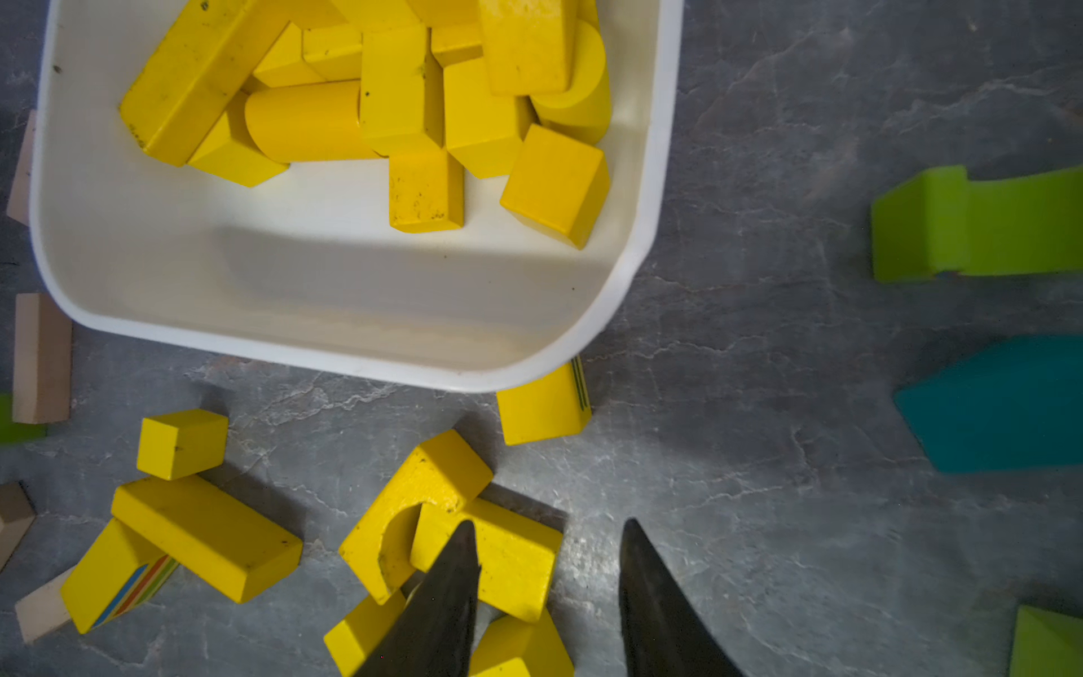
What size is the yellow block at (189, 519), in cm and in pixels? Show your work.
Actual span ~ 9.1 cm
Endpoints: (132, 482), (280, 579)
Span in the image = sqrt((280 - 132)**2 + (579 - 482)**2) = 177 px
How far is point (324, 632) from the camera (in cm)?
19.1
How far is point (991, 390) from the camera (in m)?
0.115
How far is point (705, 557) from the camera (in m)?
0.148
